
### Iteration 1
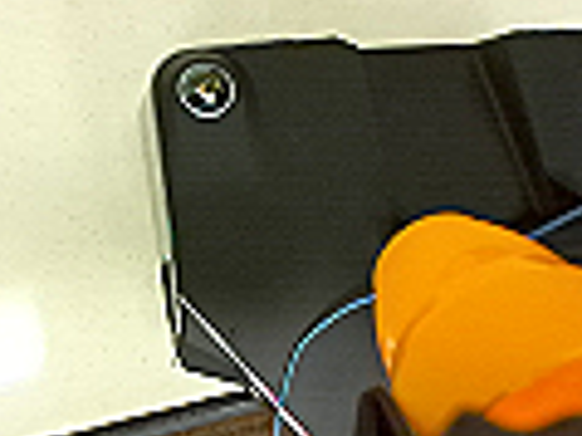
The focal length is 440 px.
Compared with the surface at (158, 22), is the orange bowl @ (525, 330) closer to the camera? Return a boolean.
true


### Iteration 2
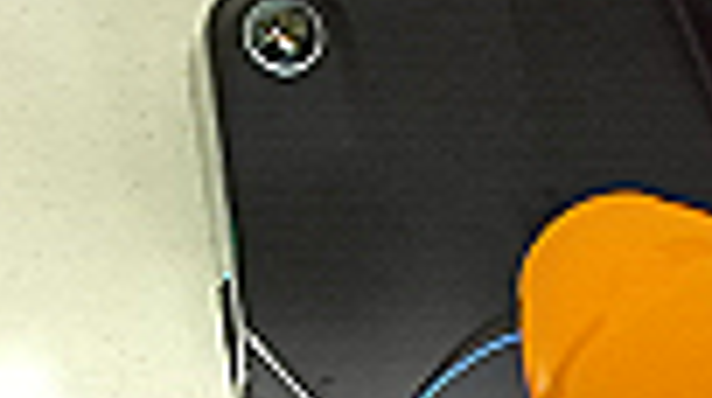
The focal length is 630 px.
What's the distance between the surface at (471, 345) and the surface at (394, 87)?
18.3 centimetres

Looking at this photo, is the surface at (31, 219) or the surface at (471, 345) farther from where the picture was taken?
the surface at (31, 219)

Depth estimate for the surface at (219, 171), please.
43.0 centimetres

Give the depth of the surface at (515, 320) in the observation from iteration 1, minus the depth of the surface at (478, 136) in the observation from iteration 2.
-31.6 centimetres

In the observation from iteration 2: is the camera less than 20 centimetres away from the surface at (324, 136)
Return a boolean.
false

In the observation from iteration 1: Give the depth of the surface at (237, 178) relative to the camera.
42.7 centimetres

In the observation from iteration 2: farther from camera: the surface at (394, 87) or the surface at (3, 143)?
the surface at (3, 143)

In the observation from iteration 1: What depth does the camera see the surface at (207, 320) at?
39.2 centimetres

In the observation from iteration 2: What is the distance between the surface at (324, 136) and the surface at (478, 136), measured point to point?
10.6 centimetres

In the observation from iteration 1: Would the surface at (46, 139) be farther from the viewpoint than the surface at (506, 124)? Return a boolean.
true

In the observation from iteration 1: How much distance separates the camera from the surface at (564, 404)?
12.8 centimetres

